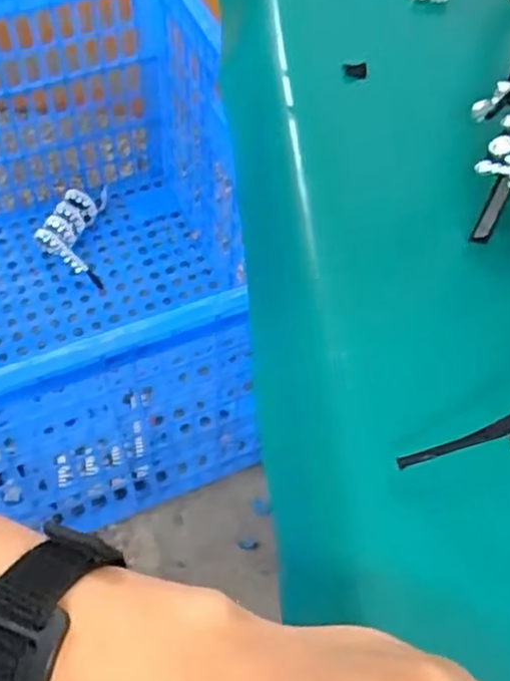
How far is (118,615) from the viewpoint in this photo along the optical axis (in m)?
0.23

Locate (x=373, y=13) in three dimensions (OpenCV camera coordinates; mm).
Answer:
(68, -189, 439)

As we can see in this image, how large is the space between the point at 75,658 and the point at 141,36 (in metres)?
1.07

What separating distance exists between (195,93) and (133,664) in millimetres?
1102

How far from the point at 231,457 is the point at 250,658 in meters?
0.83

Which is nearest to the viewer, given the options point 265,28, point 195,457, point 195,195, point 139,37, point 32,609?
point 32,609

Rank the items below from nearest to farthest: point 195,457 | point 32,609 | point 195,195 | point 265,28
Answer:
point 32,609
point 265,28
point 195,457
point 195,195

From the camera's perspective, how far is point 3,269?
1.22 metres

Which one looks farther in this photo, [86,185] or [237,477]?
[86,185]

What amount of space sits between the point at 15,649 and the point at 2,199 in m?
1.15

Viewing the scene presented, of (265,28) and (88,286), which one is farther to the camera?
(88,286)

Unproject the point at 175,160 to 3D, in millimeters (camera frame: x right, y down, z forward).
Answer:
(-137, -309, 1301)

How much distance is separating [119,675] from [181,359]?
0.55 m

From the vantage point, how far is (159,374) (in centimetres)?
76.9

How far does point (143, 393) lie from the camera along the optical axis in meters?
0.79

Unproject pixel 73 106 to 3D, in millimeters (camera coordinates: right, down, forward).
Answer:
(-293, -377, 1220)

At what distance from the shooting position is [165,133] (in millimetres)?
1273

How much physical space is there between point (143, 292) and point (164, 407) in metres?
0.44

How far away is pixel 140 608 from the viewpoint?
226 mm

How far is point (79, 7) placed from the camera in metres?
1.07

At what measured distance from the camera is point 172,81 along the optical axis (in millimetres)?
1204

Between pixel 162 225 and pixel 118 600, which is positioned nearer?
pixel 118 600

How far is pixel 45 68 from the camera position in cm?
113.4
